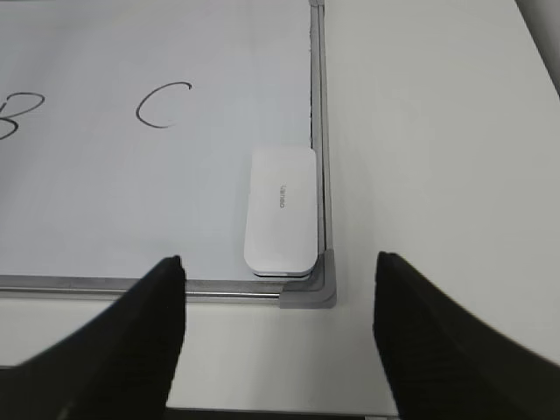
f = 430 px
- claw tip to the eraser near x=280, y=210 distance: 26.0 centimeters
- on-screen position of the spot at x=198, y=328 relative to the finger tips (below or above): below
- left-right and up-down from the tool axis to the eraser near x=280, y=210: right 0.7 centimeters, down 9.8 centimeters
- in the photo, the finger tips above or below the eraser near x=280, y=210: below
